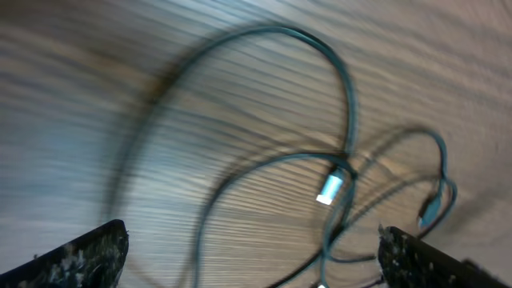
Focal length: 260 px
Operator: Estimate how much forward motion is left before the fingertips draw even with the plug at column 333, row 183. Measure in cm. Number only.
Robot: 9.1
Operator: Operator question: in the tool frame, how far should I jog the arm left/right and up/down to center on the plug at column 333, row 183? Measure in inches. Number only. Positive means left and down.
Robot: (-2.3, 1.6)
